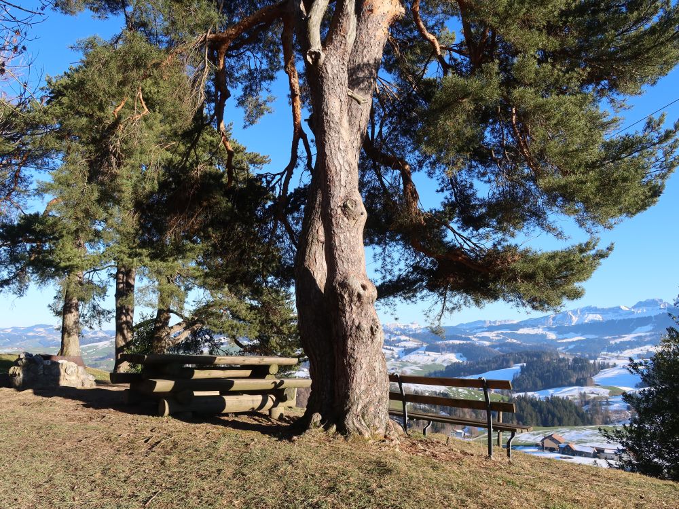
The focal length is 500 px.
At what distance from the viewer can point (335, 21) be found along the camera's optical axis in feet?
22.5

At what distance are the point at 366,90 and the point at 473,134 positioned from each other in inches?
69.5

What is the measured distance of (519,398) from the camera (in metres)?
73.5

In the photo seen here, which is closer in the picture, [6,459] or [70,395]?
[6,459]

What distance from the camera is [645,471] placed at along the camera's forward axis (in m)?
12.7

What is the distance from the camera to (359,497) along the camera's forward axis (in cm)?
382

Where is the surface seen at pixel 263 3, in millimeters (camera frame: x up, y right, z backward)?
(5083, -1534, -10031)

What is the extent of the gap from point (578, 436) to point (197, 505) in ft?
171

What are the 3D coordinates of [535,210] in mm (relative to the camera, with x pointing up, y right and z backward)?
(737, 3245, -8203)

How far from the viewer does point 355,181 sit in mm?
6457

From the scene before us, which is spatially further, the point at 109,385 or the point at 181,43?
the point at 109,385

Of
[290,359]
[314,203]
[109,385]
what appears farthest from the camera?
[109,385]

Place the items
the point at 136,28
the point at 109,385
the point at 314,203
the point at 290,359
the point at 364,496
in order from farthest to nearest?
1. the point at 109,385
2. the point at 136,28
3. the point at 290,359
4. the point at 314,203
5. the point at 364,496

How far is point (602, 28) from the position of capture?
780 cm

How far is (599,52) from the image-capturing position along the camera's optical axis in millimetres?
7980

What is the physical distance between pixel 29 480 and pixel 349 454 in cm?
291

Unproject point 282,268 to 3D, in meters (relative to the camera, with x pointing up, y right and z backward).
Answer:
(-0.29, -1.18, -10.18)

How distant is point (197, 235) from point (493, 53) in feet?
21.6

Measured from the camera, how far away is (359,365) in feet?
18.4

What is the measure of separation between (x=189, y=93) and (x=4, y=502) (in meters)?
6.49

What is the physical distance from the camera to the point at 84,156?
13.0m

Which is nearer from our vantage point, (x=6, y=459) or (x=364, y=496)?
(x=364, y=496)

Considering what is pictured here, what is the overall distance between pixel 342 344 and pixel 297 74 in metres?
6.76
